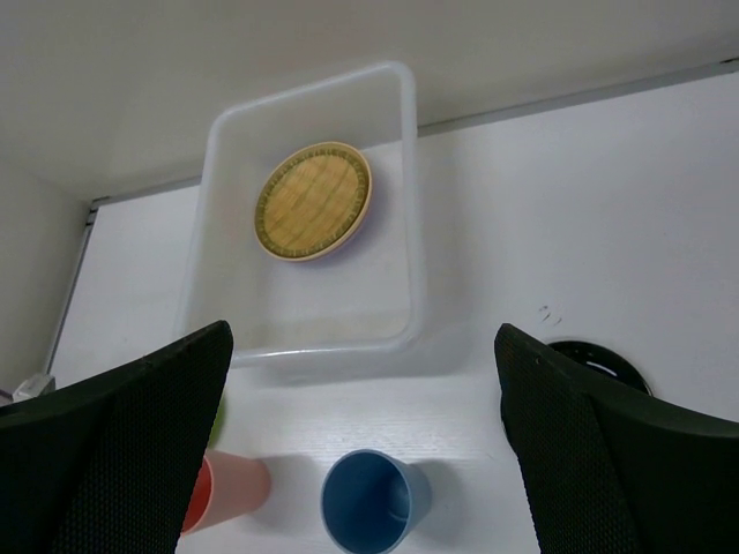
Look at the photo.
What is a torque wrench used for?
A torque wrench is used to tighten a bolt or nut to a specific torque.
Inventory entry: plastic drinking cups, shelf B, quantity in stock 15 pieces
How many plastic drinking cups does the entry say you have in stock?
15 pieces
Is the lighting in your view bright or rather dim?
Rather dim
whether the bin at (x=410, y=209) is farther from the viewer than point (x=286, y=446)
No
Please give distance of the bin at (x=410, y=209) from the coral cup at (x=231, y=488). Give it in mm.
356 millimetres
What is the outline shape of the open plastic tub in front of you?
Rectangular with rounded corners
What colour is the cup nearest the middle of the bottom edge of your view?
The cup is blue.
From this vantage point, how far off is the coral cup at (x=231, y=488)? Give it in mm.
480 millimetres
